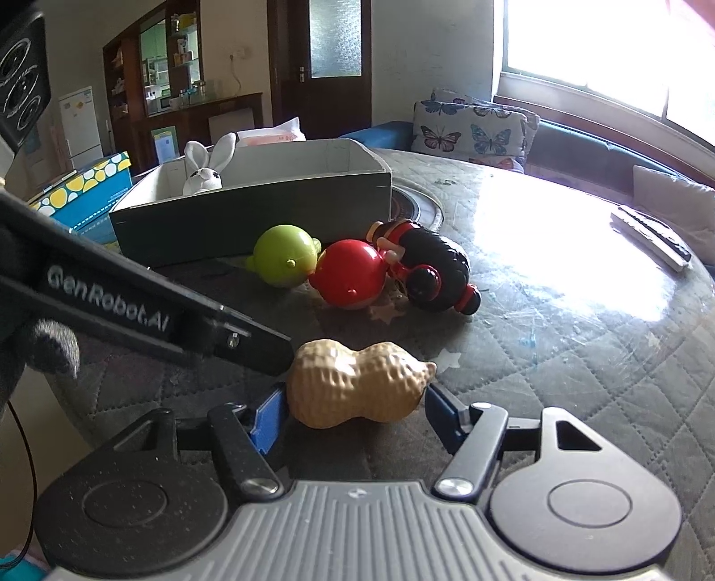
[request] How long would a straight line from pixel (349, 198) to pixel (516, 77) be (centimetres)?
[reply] around 240.9 centimetres
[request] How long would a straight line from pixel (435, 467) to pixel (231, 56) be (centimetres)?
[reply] around 308.9 centimetres
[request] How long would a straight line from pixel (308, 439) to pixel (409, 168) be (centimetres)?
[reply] around 50.0 centimetres
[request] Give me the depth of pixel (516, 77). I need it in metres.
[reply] around 1.735 metres
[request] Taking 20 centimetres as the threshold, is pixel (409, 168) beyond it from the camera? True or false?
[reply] true
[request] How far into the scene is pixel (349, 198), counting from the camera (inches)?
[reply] around 11.7 inches
